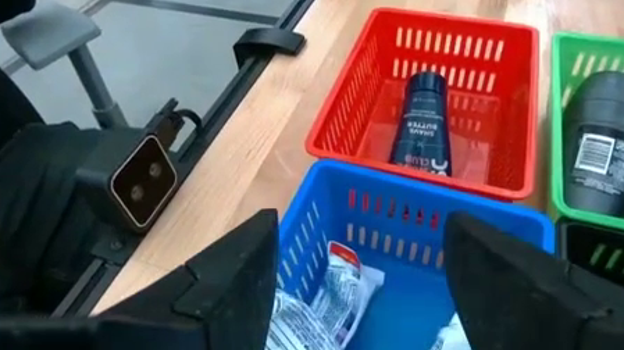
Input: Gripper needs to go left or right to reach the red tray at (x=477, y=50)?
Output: right
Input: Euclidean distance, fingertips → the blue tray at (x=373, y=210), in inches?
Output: The blue tray at (x=373, y=210) is 4.9 inches away.
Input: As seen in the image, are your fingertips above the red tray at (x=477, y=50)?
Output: No.
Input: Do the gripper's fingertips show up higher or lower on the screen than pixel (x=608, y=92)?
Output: In the image, the gripper's fingertips appear lower than pixel (x=608, y=92).
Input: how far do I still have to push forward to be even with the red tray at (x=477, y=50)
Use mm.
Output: 227 millimetres from the fingertips.
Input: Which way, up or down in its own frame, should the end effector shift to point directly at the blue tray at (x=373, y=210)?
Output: The gripper should go down.
